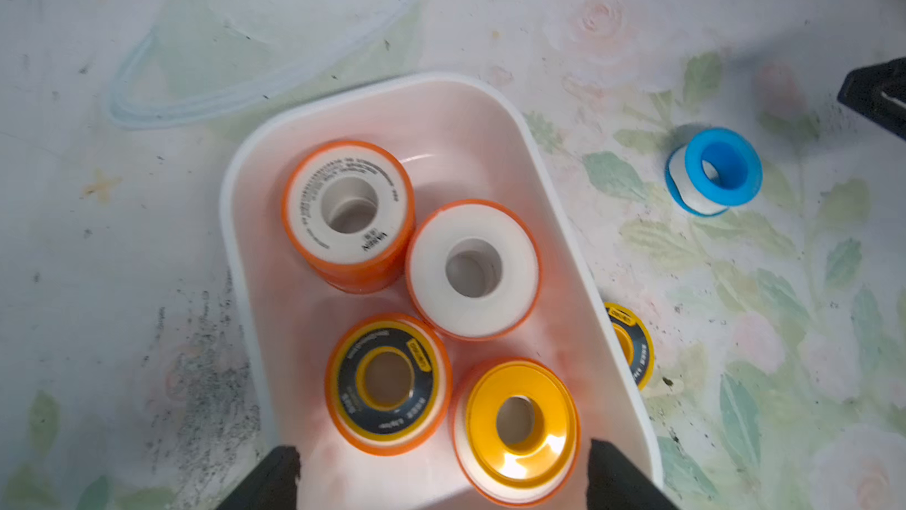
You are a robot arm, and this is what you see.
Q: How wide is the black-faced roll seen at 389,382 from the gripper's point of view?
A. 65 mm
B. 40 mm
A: A. 65 mm
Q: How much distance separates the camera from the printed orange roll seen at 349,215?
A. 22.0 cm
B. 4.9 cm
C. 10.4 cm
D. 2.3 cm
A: A. 22.0 cm
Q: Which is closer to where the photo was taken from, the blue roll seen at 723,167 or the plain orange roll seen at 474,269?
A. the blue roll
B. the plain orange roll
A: B. the plain orange roll
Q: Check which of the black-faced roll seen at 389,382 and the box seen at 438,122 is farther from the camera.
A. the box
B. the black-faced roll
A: A. the box
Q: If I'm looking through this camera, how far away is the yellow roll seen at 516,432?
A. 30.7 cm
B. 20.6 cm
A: B. 20.6 cm
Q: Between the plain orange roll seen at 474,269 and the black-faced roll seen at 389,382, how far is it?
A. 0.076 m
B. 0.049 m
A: A. 0.076 m
